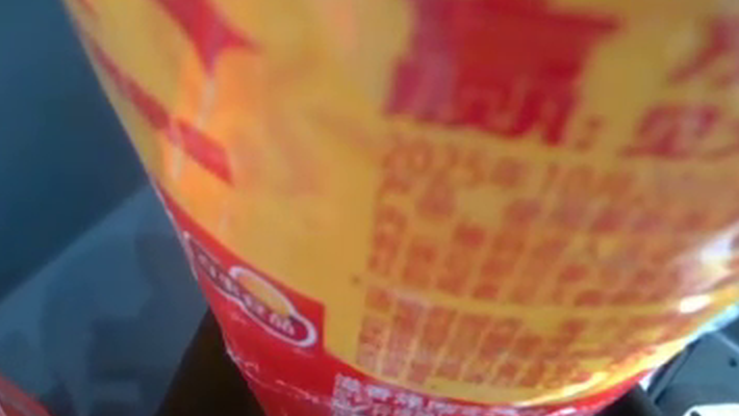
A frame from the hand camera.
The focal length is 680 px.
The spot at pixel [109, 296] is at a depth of 10 in.
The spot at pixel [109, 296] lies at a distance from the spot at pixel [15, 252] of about 2 in.
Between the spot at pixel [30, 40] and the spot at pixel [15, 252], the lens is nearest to the spot at pixel [15, 252].
